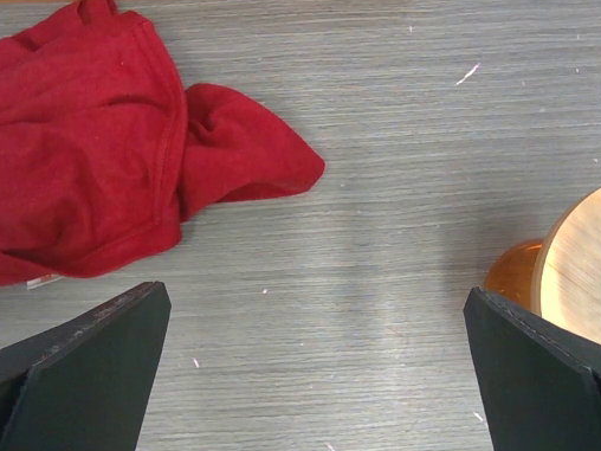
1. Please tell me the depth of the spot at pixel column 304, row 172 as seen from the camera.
352 mm
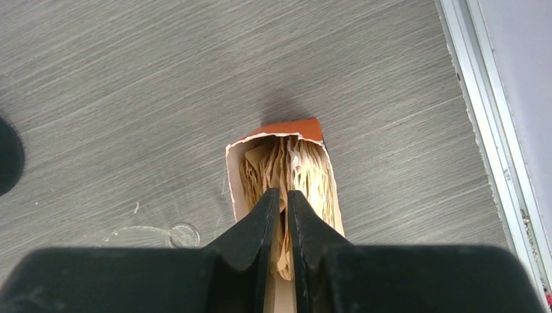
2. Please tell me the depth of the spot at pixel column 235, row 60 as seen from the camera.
293 mm
